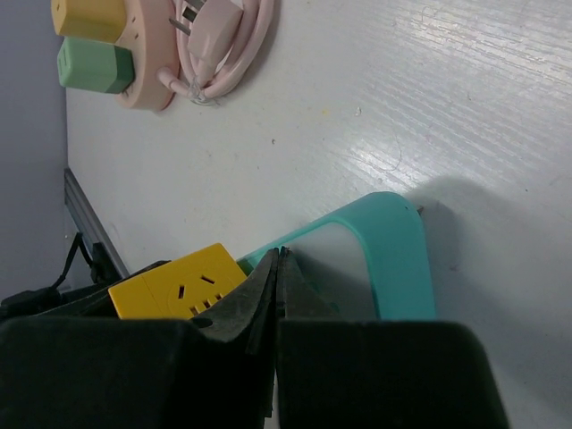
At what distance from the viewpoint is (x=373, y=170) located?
16.6cm

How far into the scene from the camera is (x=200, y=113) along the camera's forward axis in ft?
0.887

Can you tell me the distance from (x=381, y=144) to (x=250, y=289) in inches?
3.80

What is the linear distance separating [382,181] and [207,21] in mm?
125

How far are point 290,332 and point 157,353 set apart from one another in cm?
1.2

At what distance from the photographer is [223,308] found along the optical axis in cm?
8.4

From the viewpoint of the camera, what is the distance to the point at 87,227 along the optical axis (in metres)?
0.579

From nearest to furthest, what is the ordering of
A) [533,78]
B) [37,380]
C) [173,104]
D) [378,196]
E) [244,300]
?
[37,380], [244,300], [533,78], [378,196], [173,104]

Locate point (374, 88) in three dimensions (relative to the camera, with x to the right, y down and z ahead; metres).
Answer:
(0.037, -0.056, 0.158)

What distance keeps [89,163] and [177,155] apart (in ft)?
0.961

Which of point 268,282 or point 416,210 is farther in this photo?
point 416,210

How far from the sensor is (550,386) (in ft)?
0.410

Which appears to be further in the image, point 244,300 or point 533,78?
point 533,78

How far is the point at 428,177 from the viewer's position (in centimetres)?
14.6

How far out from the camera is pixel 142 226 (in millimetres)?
398

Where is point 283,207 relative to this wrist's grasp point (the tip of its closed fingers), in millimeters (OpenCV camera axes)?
(0, -22, 67)

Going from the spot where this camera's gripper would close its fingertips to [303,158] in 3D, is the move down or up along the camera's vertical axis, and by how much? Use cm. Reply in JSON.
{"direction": "up", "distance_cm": 4.9}

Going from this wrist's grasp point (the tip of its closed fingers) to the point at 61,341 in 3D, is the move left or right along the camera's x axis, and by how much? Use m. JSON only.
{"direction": "left", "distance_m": 0.017}

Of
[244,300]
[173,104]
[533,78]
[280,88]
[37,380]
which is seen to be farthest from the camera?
[173,104]

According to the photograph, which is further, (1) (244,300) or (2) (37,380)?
(1) (244,300)

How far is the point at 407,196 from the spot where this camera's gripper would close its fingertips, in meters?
0.062

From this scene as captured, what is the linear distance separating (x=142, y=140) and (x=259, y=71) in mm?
200

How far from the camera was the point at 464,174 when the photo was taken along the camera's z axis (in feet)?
0.446

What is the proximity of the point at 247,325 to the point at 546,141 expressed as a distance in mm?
113

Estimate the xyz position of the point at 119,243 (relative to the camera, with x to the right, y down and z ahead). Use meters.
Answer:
(-0.234, 0.041, 0.471)

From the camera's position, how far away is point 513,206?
0.411 feet

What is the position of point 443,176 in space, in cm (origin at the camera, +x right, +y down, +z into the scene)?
(6.1, -1.5, 14.2)
